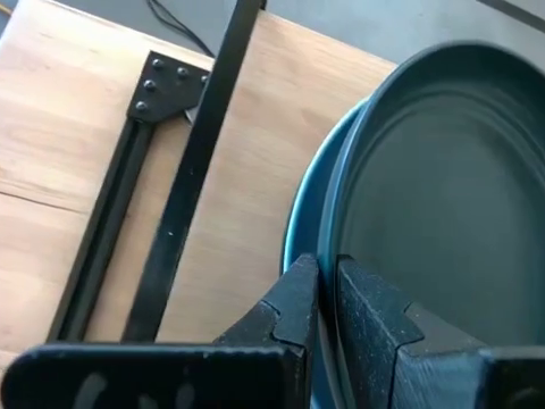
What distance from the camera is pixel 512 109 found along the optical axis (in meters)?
0.171

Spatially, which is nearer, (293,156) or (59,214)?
(293,156)

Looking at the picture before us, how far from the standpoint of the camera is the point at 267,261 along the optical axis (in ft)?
0.581

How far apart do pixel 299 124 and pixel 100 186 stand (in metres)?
0.191

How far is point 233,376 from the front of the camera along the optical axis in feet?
0.115

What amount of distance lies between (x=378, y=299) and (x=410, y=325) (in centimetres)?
1.1

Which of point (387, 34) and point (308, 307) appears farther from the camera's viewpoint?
point (387, 34)

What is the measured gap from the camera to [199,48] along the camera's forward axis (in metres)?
1.301

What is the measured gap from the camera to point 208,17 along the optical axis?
1.327 metres

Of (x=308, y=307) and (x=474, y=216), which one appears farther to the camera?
(x=474, y=216)

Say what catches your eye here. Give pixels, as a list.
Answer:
- light blue plate (301, 232)

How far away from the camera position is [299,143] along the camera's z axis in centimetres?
19.1

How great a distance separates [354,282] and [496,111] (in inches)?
5.47

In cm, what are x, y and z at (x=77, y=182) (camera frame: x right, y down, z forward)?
(-15.5, -1.8, 30.3)

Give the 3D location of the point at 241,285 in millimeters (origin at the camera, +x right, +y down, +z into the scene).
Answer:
(-14, 38, 173)

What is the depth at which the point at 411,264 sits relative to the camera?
14.6cm

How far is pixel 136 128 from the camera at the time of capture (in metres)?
0.309

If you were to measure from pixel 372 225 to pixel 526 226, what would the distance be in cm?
8.9
